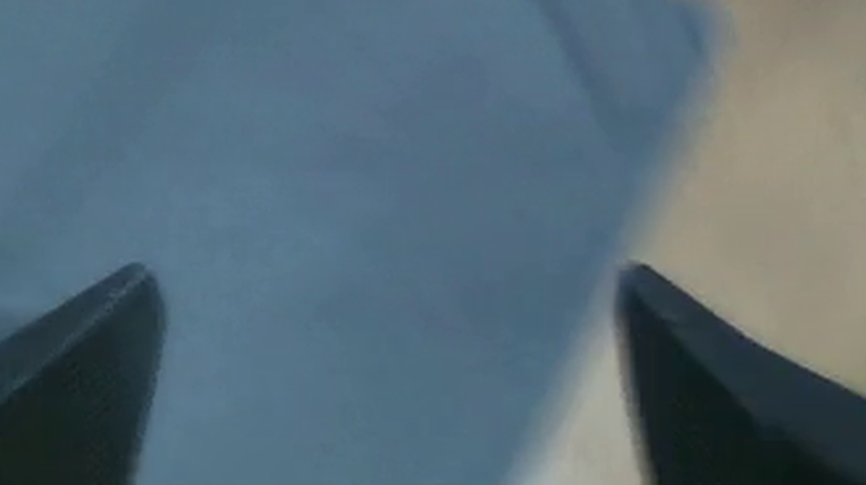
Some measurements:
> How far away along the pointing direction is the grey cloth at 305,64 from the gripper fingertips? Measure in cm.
27.6
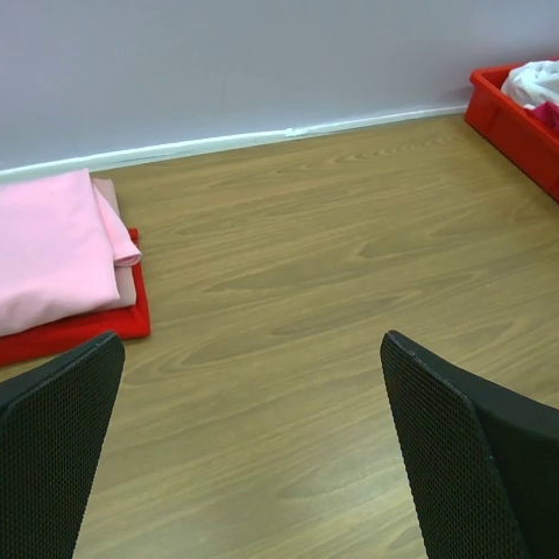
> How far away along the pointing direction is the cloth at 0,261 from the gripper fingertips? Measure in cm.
20.1
